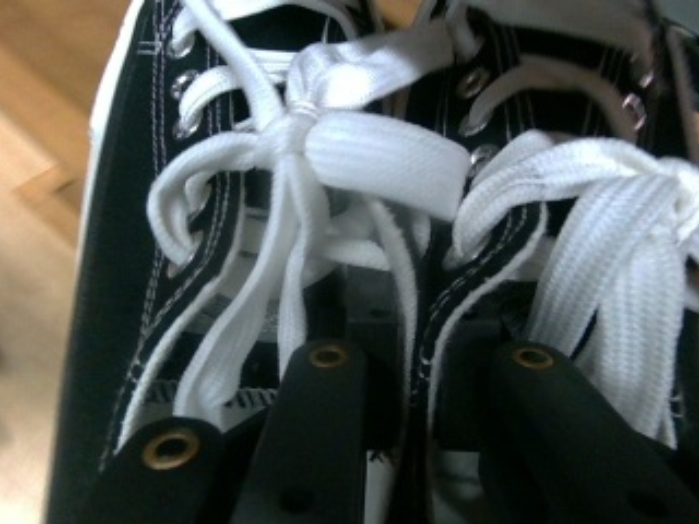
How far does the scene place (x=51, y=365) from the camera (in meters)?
0.314

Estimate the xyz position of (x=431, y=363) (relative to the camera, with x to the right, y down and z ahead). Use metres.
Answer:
(0.015, 0.018, 0.084)

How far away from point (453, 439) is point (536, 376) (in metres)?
0.022

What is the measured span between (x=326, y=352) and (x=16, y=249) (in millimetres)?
362

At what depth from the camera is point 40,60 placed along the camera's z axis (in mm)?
191

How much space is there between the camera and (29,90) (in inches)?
7.20

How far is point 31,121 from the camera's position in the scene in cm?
17.7

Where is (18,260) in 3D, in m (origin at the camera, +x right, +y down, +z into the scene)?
(-0.239, -0.001, 0.343)

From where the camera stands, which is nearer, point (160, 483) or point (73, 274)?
point (160, 483)

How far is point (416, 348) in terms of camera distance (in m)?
0.086

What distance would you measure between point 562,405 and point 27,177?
1.407 feet

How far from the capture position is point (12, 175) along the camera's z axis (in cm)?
37.3

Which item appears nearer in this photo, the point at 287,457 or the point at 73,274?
the point at 287,457

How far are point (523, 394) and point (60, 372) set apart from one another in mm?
332

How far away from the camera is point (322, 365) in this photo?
0.073 m

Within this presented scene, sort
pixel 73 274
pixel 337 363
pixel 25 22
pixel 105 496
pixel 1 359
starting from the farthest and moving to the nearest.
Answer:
1. pixel 73 274
2. pixel 1 359
3. pixel 25 22
4. pixel 337 363
5. pixel 105 496

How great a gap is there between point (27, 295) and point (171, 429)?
33.8 centimetres

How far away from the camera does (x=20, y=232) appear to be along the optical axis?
1.157 ft

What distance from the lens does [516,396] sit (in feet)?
0.215

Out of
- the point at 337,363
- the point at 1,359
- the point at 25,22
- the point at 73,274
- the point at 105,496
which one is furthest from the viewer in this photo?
the point at 73,274

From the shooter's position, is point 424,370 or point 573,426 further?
point 424,370

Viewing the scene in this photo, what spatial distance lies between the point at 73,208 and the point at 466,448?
0.368 meters

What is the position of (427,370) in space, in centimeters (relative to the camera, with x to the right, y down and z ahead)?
(1.4, 1.9, 8.5)
